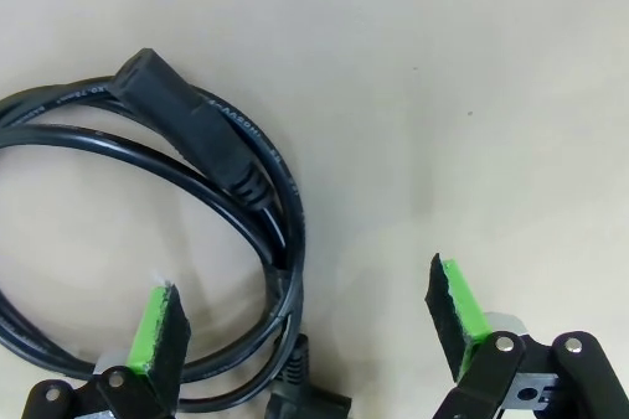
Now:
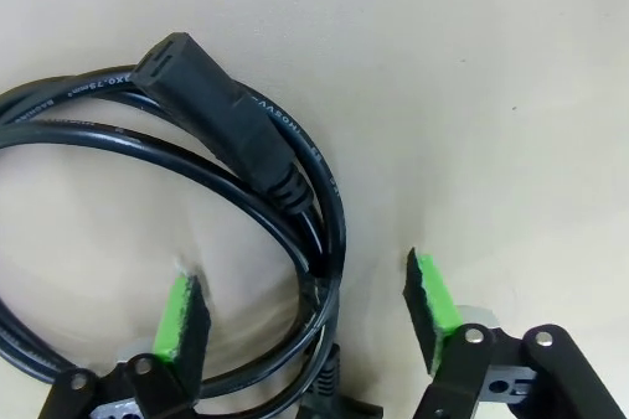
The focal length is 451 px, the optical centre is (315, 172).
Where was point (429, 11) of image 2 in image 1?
[382, 23]
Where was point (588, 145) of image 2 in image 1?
[548, 148]
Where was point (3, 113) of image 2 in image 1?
[0, 117]
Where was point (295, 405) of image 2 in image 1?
[266, 392]
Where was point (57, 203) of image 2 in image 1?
[49, 199]
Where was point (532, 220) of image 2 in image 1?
[492, 220]
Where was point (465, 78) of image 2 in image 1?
[419, 85]
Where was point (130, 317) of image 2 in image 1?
[115, 305]
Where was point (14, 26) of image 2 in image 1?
[10, 40]
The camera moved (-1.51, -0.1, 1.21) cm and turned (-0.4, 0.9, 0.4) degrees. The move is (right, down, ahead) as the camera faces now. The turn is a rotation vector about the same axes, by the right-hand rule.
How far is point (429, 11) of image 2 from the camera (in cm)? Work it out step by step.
In image 1: (382, 23)
Lens distortion: too large to triangulate
Depth by eye ≈ 12.6 cm
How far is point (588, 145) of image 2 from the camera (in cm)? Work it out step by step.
In image 1: (548, 148)
Lens distortion: too large to triangulate
Depth by eye ≈ 14.7 cm
